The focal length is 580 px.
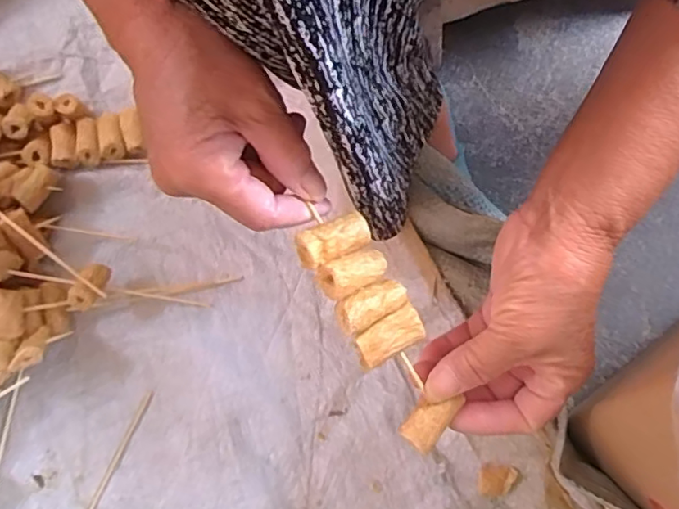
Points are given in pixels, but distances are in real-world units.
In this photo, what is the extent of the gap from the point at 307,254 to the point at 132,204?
0.27 m

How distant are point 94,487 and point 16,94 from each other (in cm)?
33.9

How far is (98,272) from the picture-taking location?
0.47 meters

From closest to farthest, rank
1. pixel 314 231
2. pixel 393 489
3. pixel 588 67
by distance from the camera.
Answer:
pixel 314 231 < pixel 393 489 < pixel 588 67

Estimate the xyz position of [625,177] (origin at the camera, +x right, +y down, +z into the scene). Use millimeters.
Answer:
(135, -36, 256)

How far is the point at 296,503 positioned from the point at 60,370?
0.698ft

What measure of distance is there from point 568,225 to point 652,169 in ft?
0.15

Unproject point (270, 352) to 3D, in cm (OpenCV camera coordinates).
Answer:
(-5.1, 7.7, 46.2)

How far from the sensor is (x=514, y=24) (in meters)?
0.53

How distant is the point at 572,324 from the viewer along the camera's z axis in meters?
0.27

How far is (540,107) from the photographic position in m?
0.50

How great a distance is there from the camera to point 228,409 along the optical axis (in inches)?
17.42

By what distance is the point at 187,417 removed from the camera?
0.45 m

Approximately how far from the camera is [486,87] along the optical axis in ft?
1.68

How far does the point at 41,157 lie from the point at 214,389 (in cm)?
24.5

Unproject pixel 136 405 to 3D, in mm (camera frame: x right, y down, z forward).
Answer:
(-150, 115, 462)

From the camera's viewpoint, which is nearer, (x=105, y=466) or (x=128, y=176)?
(x=105, y=466)

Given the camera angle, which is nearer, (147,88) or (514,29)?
(147,88)

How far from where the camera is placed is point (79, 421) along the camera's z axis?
46.3 cm

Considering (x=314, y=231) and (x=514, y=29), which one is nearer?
(x=314, y=231)

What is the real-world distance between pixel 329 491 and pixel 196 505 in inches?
3.66

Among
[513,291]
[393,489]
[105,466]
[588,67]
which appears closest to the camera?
[513,291]

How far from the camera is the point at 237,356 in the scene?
0.46 meters
